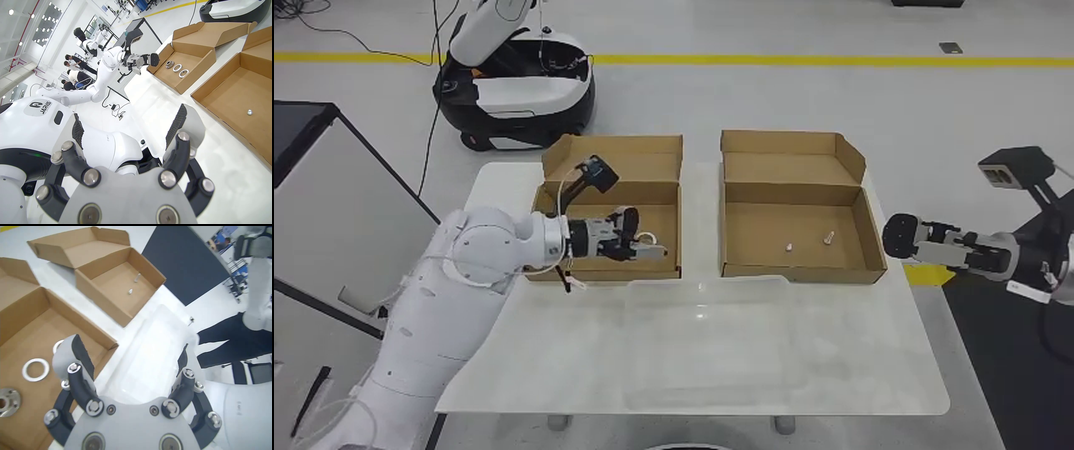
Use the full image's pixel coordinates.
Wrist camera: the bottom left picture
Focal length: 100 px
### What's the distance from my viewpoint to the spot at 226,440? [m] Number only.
0.251

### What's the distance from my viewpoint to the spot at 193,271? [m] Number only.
0.891

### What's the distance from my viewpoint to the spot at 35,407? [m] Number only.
0.194

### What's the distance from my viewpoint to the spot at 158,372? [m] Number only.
0.359

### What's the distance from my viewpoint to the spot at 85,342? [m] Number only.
0.283

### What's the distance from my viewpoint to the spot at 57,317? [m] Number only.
0.272

